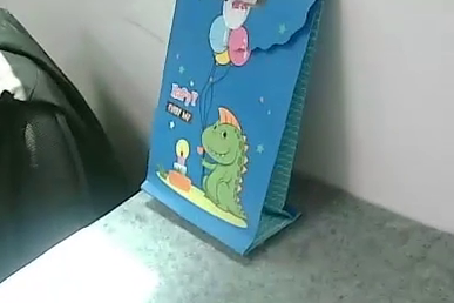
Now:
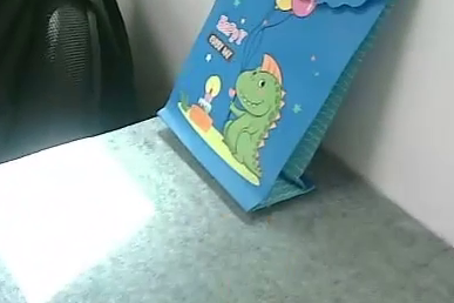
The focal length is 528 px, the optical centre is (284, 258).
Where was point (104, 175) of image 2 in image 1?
[107, 258]
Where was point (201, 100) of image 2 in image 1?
[175, 164]
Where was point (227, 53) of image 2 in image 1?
[186, 116]
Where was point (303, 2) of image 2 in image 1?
[238, 53]
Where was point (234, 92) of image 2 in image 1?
[202, 149]
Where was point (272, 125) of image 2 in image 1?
[243, 169]
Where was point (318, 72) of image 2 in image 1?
[269, 110]
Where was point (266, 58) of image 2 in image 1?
[222, 110]
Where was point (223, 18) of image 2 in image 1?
[174, 86]
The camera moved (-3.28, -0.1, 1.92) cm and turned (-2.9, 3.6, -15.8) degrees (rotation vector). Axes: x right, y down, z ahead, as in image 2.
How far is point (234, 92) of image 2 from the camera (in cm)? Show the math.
Same point in image 1: (202, 149)
Lens distortion: small
Corrected for the turn = (202, 149) rotated by (2.9, -3.6, 15.8) degrees = (204, 97)
Parallax in x = 204 − 234 = -30 px
Pixels from centre = 204 − 284 = -80 px
Depth = (focal length × move right − pixels from centre × move ahead) ÷ parallax = (528 × (-3.28) − (-80) × 1.92) ÷ (-30) = (-1731.84 − (-153.6)) ÷ (-30) = -1578.24 ÷ (-30) = 52.6 cm
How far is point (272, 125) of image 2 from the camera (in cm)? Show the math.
Same point in image 1: (243, 169)
Lens distortion: small
Corrected for the turn = (243, 169) rotated by (2.9, -3.6, 15.8) degrees = (239, 128)
Parallax in x = 239 − 272 = -33 px
Pixels from centre = 239 − 284 = -45 px
Depth = (focal length × move right − pixels from centre × move ahead) ÷ parallax = (528 × (-3.28) − (-45) × 1.92) ÷ (-33) = (-1731.84 − (-86.4)) ÷ (-33) = -1645.44 ÷ (-33) = 49.9 cm
